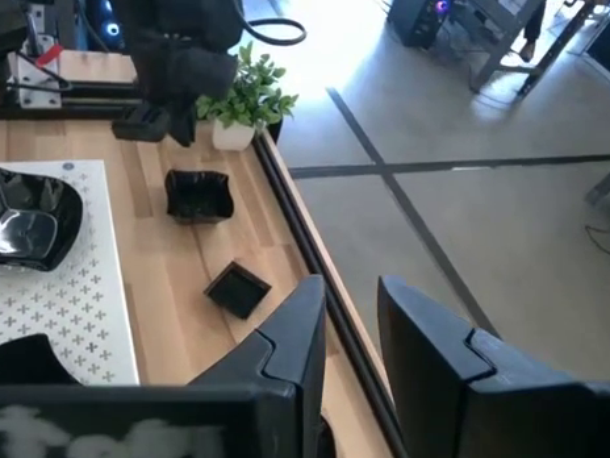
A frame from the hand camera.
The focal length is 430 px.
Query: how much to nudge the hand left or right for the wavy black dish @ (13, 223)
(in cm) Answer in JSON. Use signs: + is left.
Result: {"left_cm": 24.6}
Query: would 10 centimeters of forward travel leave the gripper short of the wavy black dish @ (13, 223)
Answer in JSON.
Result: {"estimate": true}
